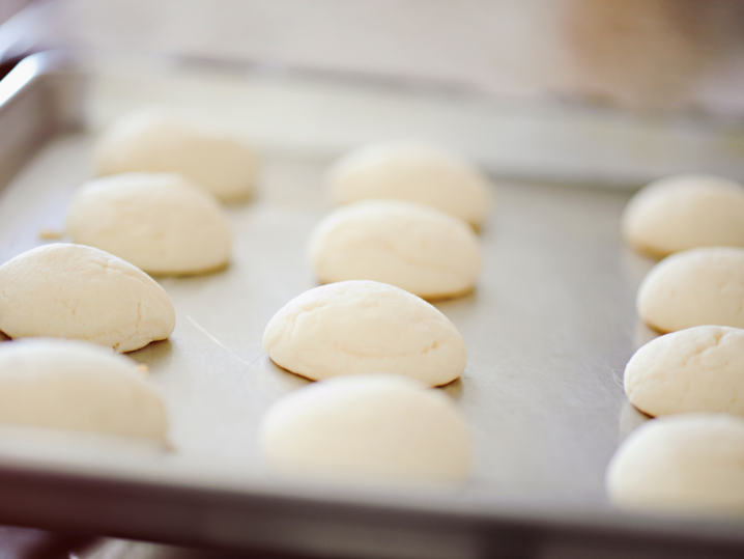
Along its longest axis, how long is the pale dough ball at 367,430 (cm)?
=> 6.0 centimeters.
Depth to the pale dough ball at 367,430, please. [cm]
=> 33.7 centimeters.
